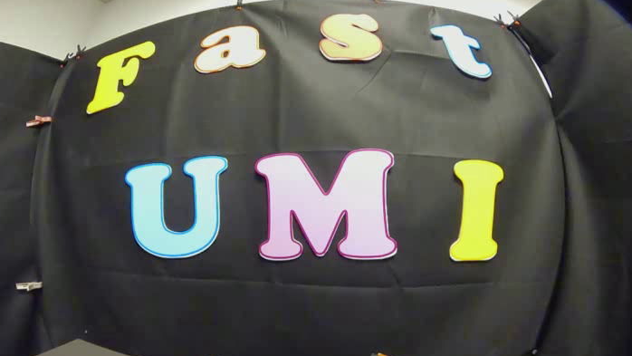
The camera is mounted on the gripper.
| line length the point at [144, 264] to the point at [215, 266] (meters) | 0.246 |
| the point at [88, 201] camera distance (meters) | 0.805 |
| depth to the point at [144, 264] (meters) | 0.768 |
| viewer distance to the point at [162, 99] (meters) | 0.864 |
